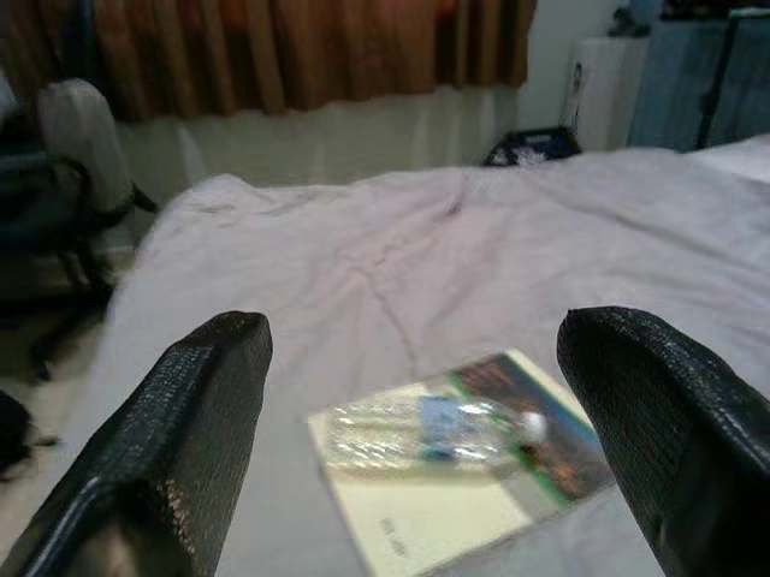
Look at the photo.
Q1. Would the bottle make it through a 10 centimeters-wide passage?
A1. yep

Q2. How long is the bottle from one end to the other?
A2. about 21.8 centimeters

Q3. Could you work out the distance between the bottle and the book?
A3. about 6.2 centimeters

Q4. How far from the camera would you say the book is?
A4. about 45.6 centimeters

